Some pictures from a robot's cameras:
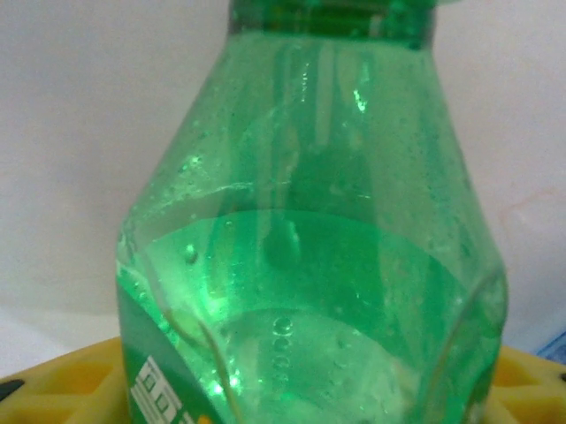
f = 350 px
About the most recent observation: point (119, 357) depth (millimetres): 72
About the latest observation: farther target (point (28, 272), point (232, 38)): point (28, 272)
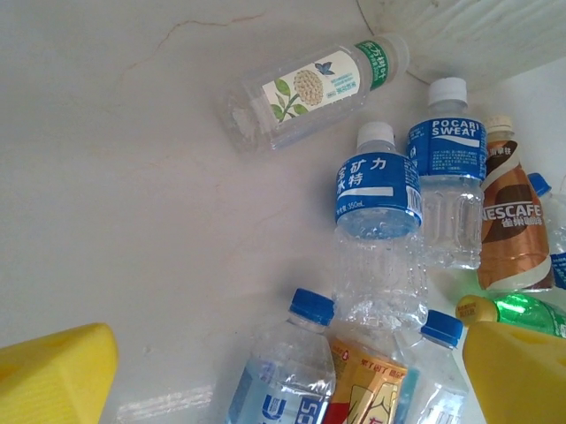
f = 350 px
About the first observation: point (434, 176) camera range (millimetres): 87
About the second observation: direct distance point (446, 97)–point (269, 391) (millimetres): 266
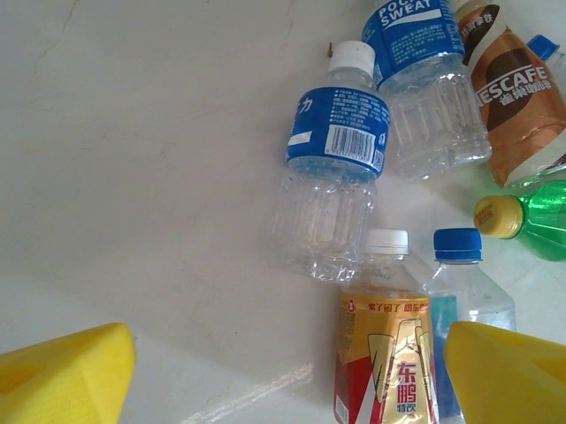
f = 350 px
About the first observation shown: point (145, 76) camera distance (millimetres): 75
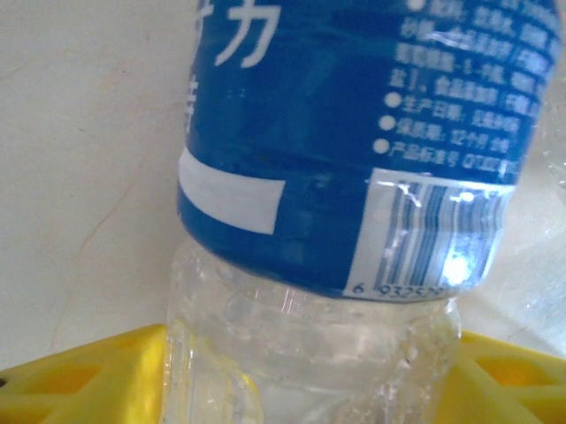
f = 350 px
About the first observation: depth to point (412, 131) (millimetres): 84
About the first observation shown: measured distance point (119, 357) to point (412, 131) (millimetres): 83
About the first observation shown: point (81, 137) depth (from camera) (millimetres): 81
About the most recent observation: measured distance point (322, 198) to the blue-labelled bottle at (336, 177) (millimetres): 5
